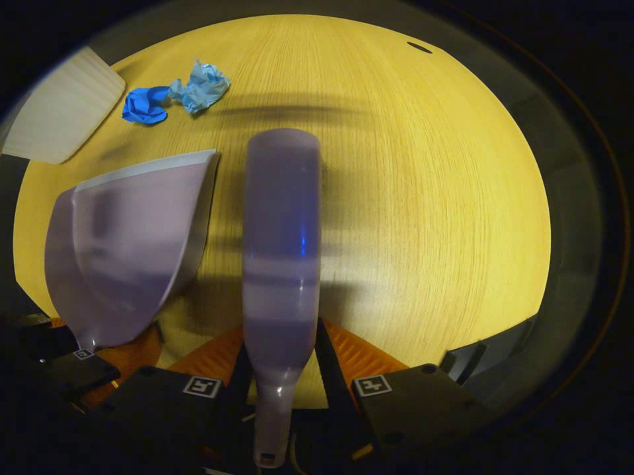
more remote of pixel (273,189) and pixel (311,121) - pixel (311,121)
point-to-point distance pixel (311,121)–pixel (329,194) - 71 millimeters
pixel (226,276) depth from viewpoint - 133 millimeters
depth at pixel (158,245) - 124 millimeters
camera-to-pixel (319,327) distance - 121 millimeters
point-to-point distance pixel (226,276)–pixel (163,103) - 202 millimeters
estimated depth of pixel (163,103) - 125 millimeters
